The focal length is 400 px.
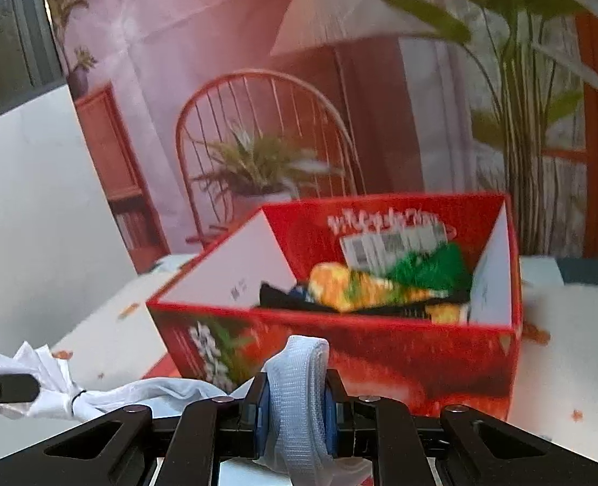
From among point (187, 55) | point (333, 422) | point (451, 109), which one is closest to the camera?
point (333, 422)

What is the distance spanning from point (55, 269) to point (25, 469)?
4.671 feet

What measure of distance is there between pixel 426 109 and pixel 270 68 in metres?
0.30

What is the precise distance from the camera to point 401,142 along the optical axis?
2.264ft

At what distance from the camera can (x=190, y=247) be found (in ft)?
3.44

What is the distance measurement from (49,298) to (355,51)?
4.101 ft

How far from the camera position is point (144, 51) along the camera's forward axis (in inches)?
32.32

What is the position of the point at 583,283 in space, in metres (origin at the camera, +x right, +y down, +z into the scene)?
(0.370, 0.042, 0.427)

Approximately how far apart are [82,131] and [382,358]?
111.5 cm

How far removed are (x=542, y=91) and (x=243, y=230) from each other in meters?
0.51

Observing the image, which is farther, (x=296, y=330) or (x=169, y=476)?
(x=296, y=330)

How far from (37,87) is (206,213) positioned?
917 millimetres

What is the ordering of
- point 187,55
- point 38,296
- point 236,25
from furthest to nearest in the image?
point 38,296 > point 187,55 > point 236,25

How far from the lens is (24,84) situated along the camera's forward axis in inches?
46.51

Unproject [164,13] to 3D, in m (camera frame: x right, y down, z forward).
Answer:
(-0.293, -0.515, 0.755)

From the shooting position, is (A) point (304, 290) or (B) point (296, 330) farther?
(A) point (304, 290)

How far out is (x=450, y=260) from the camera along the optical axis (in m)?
0.44

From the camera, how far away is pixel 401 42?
0.60 meters

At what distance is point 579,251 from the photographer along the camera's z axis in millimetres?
589

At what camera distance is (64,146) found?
1179 millimetres

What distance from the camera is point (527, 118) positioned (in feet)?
1.84

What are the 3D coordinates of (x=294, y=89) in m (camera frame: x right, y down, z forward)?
(-0.009, -0.291, 0.729)
